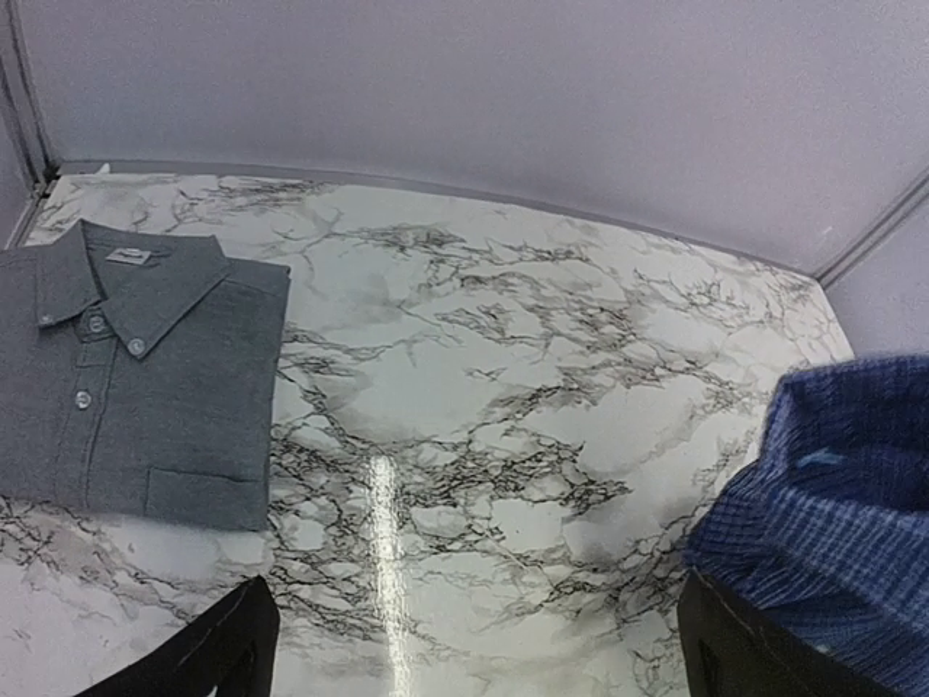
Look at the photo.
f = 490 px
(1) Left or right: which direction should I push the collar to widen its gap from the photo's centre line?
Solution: Left.
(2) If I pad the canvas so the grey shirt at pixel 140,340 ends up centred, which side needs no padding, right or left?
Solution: Right.
